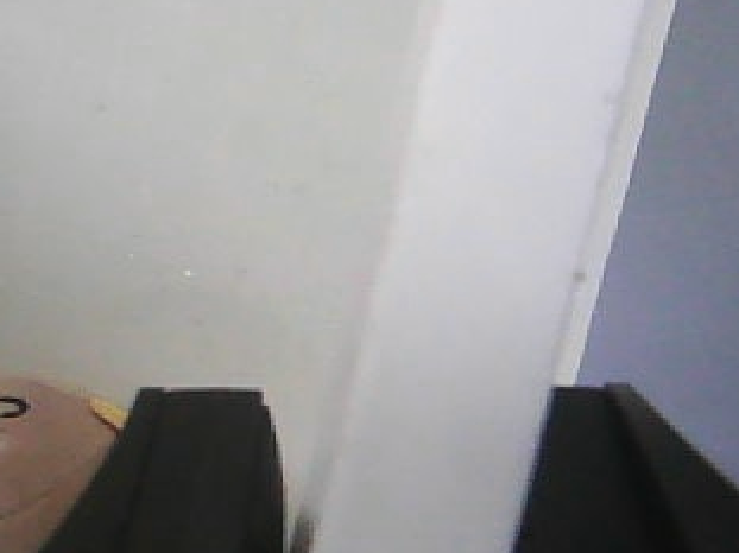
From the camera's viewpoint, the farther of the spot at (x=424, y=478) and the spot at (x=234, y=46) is the spot at (x=234, y=46).
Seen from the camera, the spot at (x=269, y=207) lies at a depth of 33 centimeters.
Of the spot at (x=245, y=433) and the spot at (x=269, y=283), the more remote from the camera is the spot at (x=269, y=283).
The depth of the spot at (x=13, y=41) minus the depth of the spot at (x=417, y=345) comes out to 25 centimeters.
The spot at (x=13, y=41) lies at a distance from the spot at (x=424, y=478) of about 28 centimeters.
